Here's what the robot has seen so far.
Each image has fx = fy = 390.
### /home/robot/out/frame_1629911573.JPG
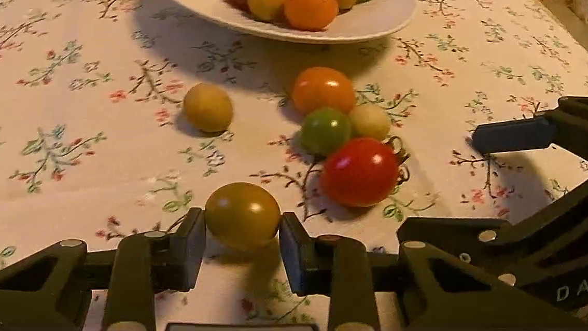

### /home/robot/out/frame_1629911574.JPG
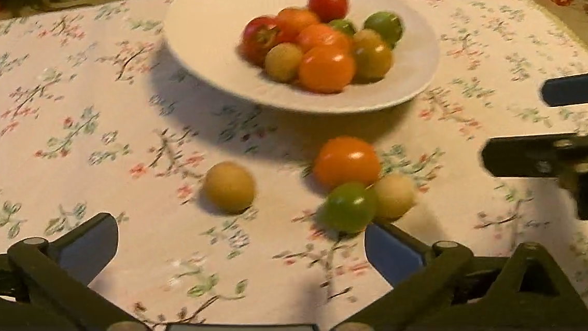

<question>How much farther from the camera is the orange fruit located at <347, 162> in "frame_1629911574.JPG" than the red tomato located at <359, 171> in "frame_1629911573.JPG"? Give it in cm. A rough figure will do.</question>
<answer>3</answer>
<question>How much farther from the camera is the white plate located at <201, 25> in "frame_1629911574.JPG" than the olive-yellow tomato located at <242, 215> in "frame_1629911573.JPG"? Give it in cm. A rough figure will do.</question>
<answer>15</answer>
